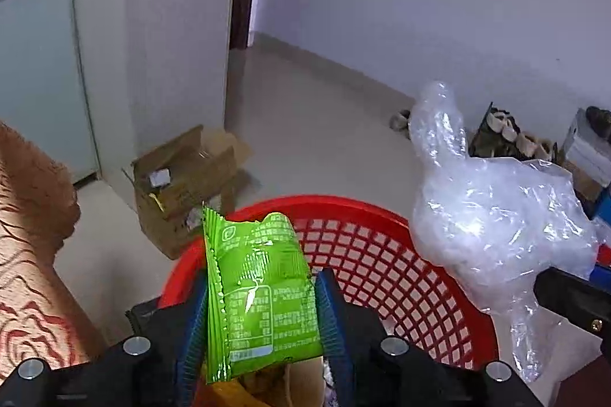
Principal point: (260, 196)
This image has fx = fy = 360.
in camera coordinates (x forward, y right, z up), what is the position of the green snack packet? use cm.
[10.1, 0.0, -2.8]
